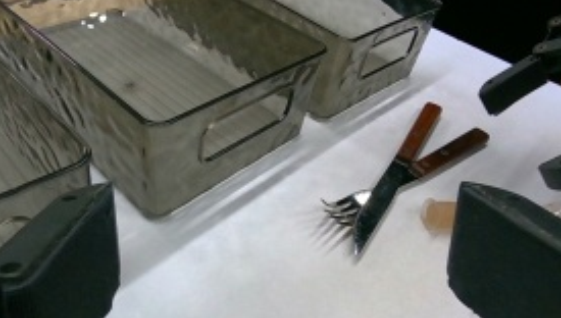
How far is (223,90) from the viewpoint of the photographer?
0.383 m

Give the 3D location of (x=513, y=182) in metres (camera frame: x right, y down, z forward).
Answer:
(0.186, 0.019, 0.366)

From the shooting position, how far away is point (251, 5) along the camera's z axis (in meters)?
0.344

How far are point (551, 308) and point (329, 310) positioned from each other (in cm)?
18.2

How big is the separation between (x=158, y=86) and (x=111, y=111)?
0.457 ft

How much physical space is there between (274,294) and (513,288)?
0.178 metres

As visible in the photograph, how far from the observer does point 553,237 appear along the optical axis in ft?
0.247

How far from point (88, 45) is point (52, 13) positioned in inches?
2.11

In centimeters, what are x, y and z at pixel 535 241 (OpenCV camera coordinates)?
(4.3, 1.4, 7.7)

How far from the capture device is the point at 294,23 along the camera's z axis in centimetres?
35.3

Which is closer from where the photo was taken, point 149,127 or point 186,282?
point 149,127

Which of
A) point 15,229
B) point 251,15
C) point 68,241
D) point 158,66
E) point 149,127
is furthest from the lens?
point 158,66

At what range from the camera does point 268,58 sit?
13.90 inches

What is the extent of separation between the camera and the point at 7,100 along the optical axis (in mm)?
255

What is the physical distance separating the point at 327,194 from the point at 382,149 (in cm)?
7.8

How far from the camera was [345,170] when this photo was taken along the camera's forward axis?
33.8 cm

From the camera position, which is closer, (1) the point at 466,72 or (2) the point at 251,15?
(2) the point at 251,15

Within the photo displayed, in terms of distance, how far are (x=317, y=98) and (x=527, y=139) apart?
0.667ft

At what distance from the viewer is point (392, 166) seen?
34.1 centimetres

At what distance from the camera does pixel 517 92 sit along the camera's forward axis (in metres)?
0.314

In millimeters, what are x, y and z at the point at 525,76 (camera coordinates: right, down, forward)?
(162, -55, 306)

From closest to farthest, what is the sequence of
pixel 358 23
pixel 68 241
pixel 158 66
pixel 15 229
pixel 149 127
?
pixel 68 241, pixel 15 229, pixel 149 127, pixel 158 66, pixel 358 23

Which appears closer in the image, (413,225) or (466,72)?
(413,225)
